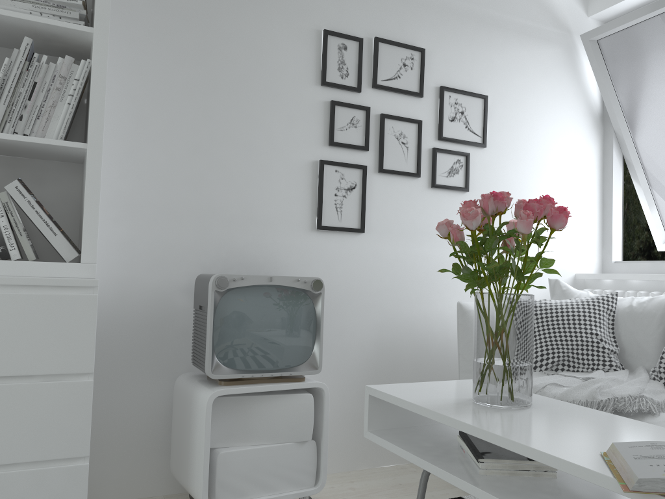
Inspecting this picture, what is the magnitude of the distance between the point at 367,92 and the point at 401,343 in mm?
1168

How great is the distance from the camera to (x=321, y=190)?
2.51 metres

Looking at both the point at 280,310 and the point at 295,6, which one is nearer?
the point at 280,310

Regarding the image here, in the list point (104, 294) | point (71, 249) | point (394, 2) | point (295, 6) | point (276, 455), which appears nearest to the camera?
point (71, 249)

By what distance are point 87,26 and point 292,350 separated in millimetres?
1358

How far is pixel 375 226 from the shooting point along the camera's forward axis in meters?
2.64

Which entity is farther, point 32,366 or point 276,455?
point 276,455

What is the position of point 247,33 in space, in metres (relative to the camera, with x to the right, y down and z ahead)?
(-0.35, -0.90, 2.40)

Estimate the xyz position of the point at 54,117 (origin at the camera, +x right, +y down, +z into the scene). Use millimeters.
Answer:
(-892, -422, 1847)

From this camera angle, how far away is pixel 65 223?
2075 mm

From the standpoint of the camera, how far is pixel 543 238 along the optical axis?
5.11ft

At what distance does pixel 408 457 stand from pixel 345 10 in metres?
1.95

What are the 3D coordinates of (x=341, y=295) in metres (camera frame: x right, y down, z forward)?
(0.04, 0.20, 2.55)

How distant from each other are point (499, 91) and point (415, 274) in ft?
3.55

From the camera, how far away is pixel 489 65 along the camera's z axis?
2.97 metres

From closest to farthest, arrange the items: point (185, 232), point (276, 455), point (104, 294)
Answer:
point (276, 455) < point (104, 294) < point (185, 232)

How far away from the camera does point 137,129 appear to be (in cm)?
219

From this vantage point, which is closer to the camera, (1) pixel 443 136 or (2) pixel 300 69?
(2) pixel 300 69

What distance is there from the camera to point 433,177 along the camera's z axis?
9.10 ft

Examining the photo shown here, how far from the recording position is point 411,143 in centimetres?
273

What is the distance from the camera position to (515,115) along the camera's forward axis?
9.95 ft

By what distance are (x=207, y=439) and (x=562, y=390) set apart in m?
1.26

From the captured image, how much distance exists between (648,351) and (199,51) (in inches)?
86.4
